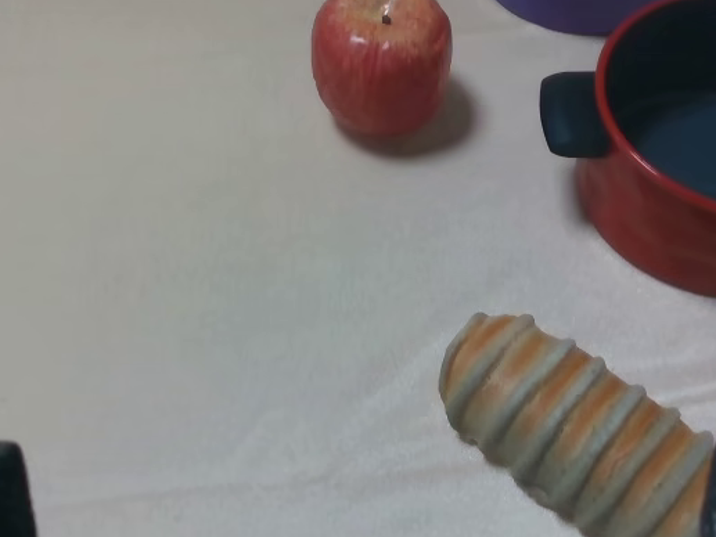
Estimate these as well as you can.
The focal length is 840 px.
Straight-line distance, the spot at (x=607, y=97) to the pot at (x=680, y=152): 9.0cm.
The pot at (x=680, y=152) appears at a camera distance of 47.0cm.
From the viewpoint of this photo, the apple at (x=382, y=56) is 42.3cm away.
